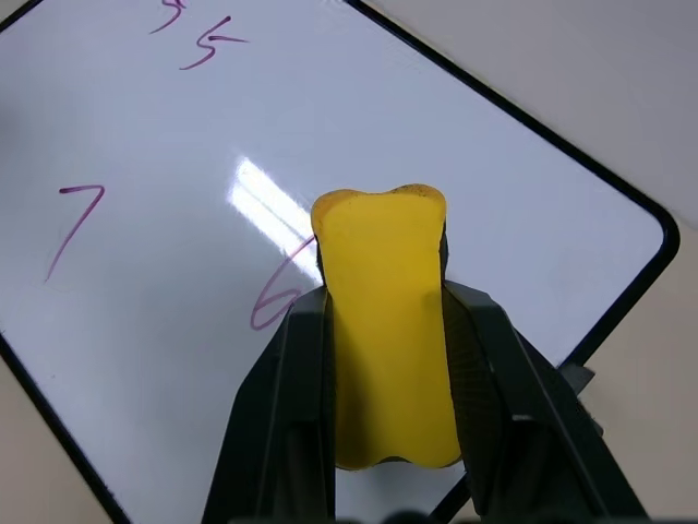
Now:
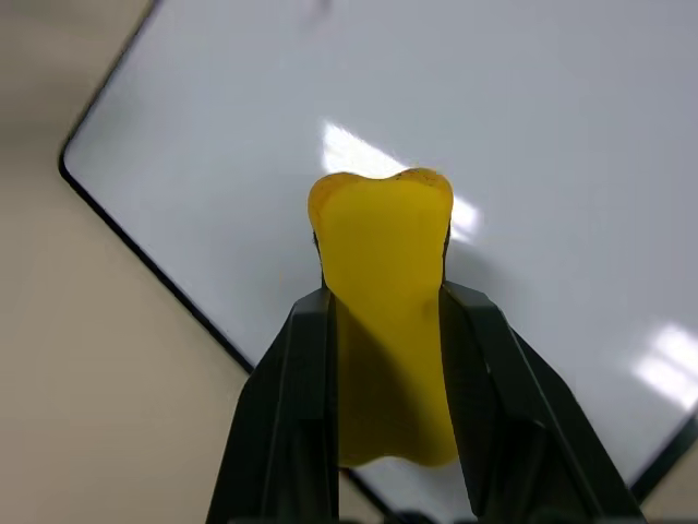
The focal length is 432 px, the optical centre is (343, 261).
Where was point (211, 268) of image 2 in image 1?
[21, 293]
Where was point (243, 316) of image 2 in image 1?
[46, 351]
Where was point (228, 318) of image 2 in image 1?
[28, 351]
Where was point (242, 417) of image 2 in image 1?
on the gripper
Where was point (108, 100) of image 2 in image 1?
out of view
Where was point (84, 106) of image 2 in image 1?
out of view
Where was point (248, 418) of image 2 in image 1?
on the gripper
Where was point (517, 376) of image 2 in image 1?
on the gripper
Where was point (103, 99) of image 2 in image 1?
out of view
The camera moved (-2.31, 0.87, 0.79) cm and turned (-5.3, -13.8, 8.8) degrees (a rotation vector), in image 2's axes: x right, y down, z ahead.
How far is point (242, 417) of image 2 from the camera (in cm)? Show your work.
In image 1: it moves with the camera, so can't triangulate
Estimated depth ≈ 6.4 cm
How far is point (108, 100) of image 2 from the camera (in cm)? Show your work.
In image 1: out of view, so can't triangulate
Estimated depth ≈ 21.1 cm
